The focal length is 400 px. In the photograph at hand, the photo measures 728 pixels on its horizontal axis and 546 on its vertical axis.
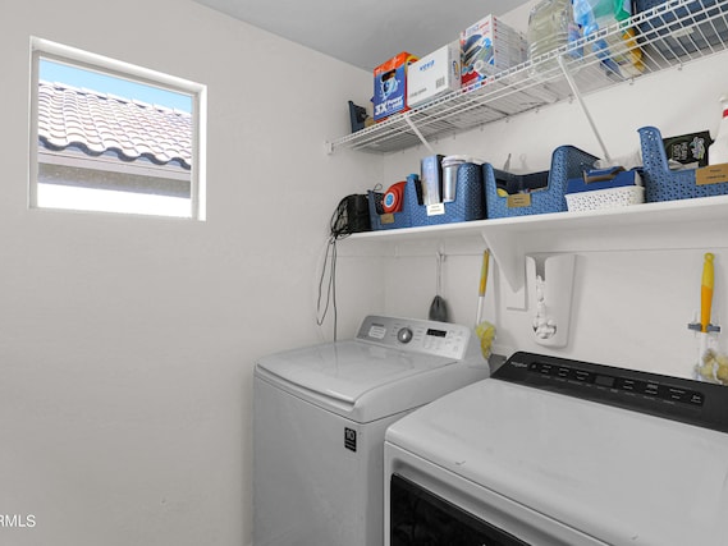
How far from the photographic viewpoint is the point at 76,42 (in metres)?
1.44

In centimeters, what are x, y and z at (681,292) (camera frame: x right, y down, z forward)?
(104, 6, 135)

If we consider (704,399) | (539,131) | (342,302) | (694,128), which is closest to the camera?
(704,399)

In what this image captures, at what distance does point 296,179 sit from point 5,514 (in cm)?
168

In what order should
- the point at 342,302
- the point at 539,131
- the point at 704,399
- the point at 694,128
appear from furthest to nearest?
the point at 342,302, the point at 539,131, the point at 694,128, the point at 704,399

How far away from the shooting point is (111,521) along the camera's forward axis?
1.49m

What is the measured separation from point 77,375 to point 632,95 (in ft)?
7.34

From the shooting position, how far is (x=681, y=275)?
1350 mm

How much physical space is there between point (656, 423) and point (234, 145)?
5.94 feet

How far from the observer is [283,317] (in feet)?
6.43

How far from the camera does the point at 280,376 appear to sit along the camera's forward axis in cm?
158

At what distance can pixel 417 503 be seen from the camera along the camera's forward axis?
1.06 m

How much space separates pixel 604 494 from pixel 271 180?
5.54ft

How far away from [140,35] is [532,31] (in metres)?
1.47

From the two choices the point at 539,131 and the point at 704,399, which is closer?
the point at 704,399

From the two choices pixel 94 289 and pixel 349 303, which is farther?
pixel 349 303

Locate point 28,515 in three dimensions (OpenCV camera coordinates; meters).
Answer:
(-1.14, 0.83, 1.34)

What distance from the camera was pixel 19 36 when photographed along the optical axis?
1335 mm

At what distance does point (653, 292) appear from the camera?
1411 millimetres

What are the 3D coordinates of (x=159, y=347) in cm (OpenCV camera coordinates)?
(-83, 30, 160)

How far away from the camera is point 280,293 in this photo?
1.95 meters

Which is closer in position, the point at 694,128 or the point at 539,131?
the point at 694,128

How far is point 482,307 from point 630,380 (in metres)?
0.69
